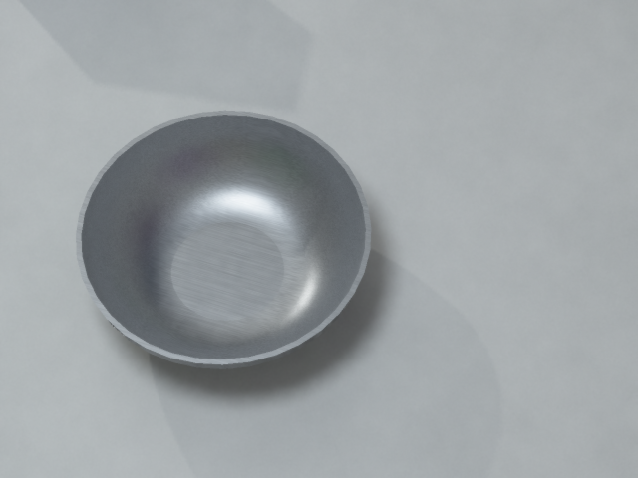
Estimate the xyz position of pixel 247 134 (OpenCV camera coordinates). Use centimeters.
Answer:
(-4.1, -6.0, 93.6)

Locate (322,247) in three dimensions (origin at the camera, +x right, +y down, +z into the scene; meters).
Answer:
(0.002, 0.005, 0.924)

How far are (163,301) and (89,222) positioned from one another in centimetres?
6.1

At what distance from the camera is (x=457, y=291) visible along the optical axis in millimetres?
922

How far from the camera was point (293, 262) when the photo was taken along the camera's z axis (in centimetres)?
92.7

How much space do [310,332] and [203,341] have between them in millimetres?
73

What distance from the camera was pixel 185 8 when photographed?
1.02m

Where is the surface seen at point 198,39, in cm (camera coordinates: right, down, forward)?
(-7.4, -12.4, 101.2)

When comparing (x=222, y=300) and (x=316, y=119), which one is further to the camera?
(x=316, y=119)

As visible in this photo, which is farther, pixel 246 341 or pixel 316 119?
pixel 316 119

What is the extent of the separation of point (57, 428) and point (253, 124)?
203 mm

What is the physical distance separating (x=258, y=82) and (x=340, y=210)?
0.12m

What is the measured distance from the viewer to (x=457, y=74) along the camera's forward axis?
1.00 metres

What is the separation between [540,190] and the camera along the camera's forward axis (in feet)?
3.13

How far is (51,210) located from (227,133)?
0.370ft

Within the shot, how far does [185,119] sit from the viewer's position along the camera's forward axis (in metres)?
0.93

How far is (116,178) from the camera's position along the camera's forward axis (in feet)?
3.01

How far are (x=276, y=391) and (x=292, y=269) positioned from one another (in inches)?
2.94

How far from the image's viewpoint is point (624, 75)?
39.26 inches

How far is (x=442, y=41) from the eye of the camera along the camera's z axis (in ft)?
3.32
